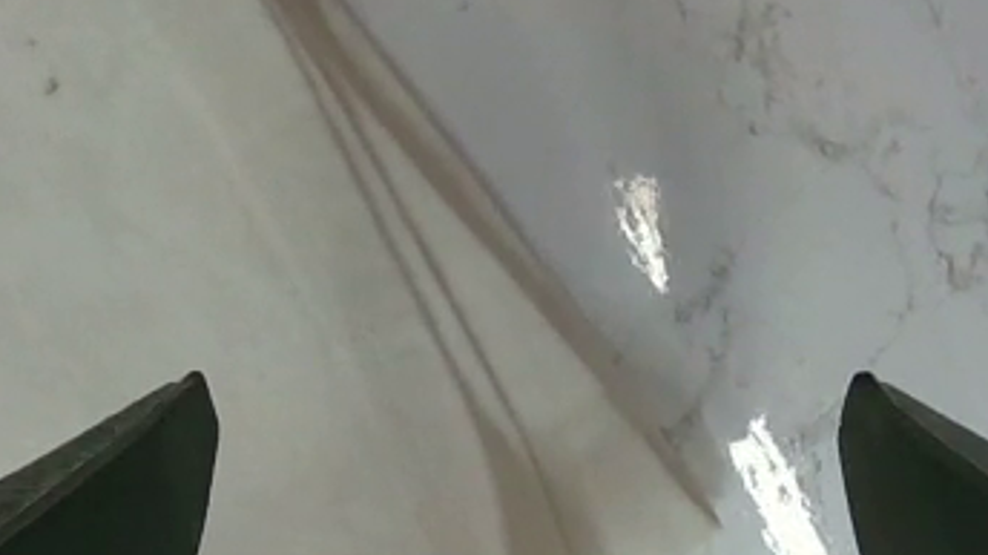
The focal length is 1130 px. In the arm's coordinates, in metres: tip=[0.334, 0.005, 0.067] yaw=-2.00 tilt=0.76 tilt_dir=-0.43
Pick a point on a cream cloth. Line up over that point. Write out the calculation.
Cream cloth: at (21, 165)
Going straight down, the gripper lands at: (526, 335)
Offset right in the picture ≈ -0.090 m
Offset up in the picture ≈ 0.033 m
Picture right, in the arm's axes = (cos(yaw), sin(yaw)) = (cos(-2.00), sin(-2.00)) = (-0.416, -0.909)
Picture up, in the arm's axes = (-sin(yaw), cos(yaw)) = (0.909, -0.416)
Move = offset right × picture right + offset up × picture up = -0.090 × (-0.416, -0.909) + 0.033 × (0.909, -0.416) = (0.067, 0.068) m
Target = tip + move = (0.334, 0.005) + (0.067, 0.068) = (0.401, 0.073) m
Length of the move = √(0.067² + 0.068²) = 0.095 m
Lined up before moving (within 0.02 m)? 0.095 ≥ 0.02, so no
